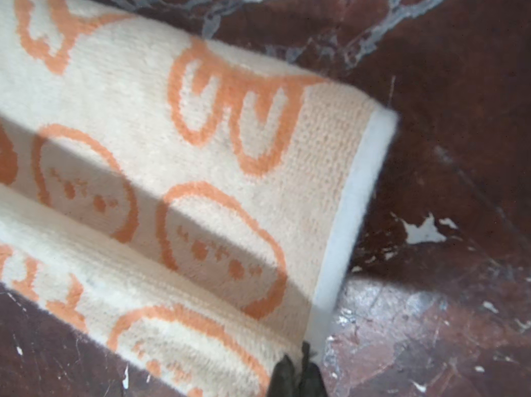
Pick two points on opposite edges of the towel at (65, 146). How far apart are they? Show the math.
Physical size ≈ 9.5 cm
Edges: (17, 292), (112, 8)
Apparent size = √((112 − 17)² + (292 − 8)²) = 299 px
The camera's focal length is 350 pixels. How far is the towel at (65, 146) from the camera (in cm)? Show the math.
Depth = focal length × physical size / apparent size = 350 × 9.5 / 299 = 11.1 cm
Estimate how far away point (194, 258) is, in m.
0.113
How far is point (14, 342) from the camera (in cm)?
19.4
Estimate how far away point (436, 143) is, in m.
0.101
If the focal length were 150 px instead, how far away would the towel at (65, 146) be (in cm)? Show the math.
Depth = focal length × physical size / apparent size = 150 × 9.5 / 299 = 4.8 cm
